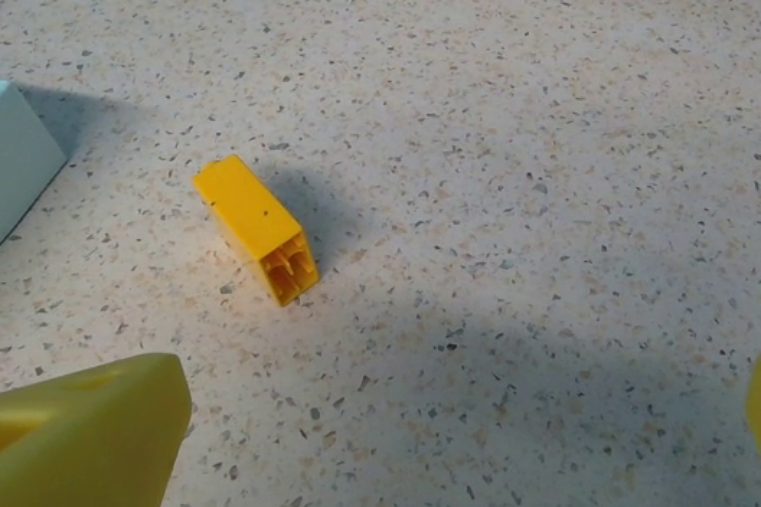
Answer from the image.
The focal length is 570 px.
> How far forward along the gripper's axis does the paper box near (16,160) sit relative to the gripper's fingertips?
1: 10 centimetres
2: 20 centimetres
1
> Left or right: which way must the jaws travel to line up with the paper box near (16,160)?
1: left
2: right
1
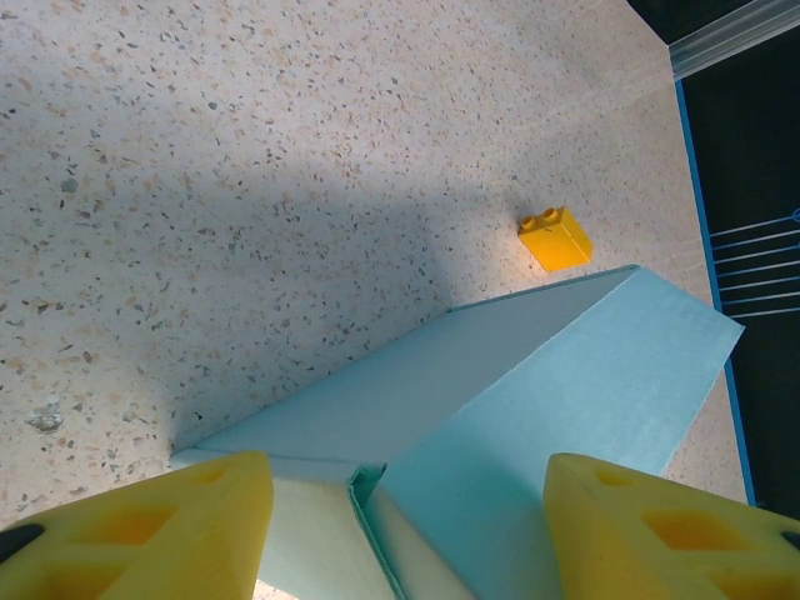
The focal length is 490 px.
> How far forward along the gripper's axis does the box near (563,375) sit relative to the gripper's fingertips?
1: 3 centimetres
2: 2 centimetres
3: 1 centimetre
1
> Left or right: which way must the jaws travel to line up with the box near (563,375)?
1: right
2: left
1
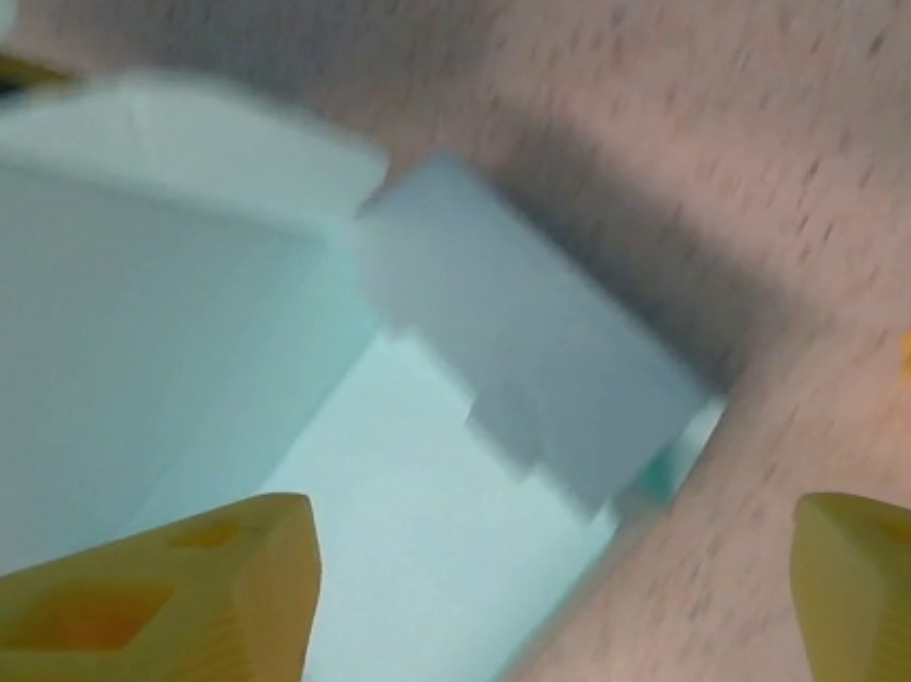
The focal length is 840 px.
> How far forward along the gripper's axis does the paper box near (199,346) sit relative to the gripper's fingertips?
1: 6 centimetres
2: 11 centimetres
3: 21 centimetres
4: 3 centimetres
2
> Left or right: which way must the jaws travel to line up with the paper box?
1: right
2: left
2
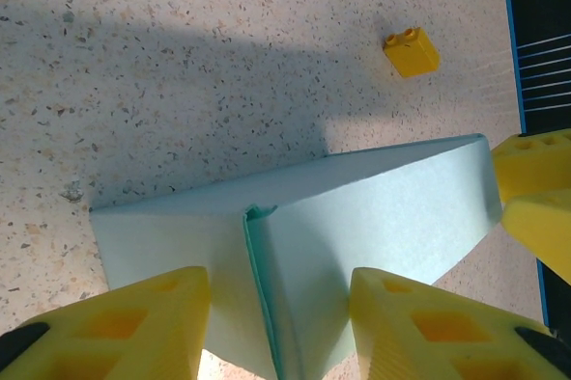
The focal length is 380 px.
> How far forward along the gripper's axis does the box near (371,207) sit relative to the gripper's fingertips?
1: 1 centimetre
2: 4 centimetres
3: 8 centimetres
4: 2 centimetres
4
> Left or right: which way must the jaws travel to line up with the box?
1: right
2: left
1
